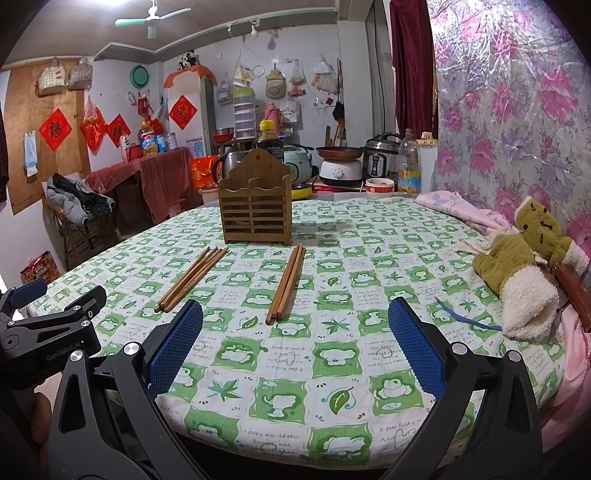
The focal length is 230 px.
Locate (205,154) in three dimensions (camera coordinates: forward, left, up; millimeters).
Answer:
(2404, 1063, 963)

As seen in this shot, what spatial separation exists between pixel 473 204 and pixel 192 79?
9.479 feet

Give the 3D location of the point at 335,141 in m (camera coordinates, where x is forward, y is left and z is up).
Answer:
(2.453, -0.468, 1.101)

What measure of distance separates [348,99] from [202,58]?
2.021m

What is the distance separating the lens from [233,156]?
1.235m

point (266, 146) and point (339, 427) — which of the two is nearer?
point (339, 427)

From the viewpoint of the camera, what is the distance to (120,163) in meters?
1.546

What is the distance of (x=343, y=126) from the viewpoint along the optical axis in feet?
7.667

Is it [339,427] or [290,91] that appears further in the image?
[290,91]

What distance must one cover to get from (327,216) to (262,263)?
313 millimetres

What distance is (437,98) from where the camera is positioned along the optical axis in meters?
0.633

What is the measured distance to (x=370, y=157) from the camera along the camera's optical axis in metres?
1.065

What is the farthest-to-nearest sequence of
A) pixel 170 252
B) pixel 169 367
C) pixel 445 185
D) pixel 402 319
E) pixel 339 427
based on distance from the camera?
1. pixel 445 185
2. pixel 170 252
3. pixel 339 427
4. pixel 402 319
5. pixel 169 367

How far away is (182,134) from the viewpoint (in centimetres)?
233.2

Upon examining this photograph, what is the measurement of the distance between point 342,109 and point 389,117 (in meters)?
0.543

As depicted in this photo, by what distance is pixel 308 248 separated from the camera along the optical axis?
1.451 ft

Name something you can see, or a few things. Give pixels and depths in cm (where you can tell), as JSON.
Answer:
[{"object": "holder", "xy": [255, 206], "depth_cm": 45.3}, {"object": "green plush toy", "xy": [524, 273]}, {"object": "blue strip", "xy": [465, 319], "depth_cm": 20.5}, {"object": "counter", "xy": [326, 195]}]

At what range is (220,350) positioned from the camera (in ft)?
0.656
